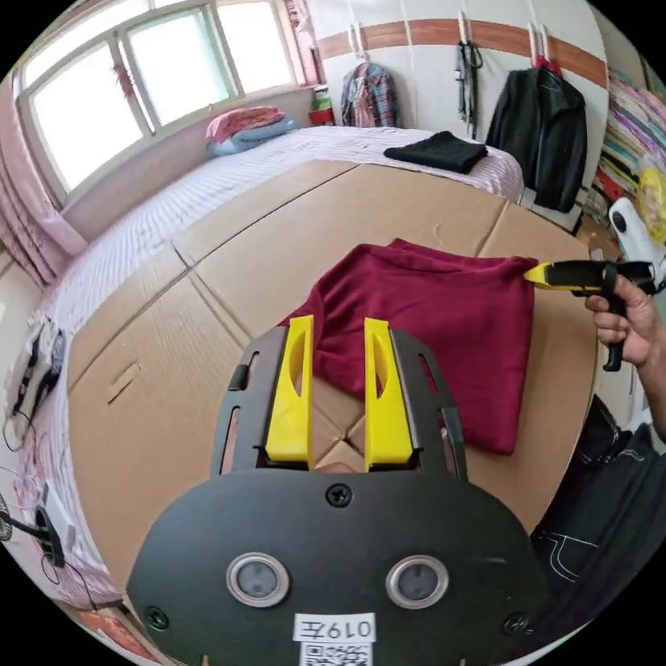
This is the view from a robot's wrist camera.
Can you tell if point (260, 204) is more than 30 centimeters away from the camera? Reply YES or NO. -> YES.
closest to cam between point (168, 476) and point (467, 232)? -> Point (168, 476).
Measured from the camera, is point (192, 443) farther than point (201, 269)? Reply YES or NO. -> NO.
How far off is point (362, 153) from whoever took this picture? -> About 85.0 centimeters.
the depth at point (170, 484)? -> About 23.2 centimeters.
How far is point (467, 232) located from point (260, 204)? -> About 61.5 centimeters.
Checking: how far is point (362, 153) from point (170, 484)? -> About 126.5 centimeters.
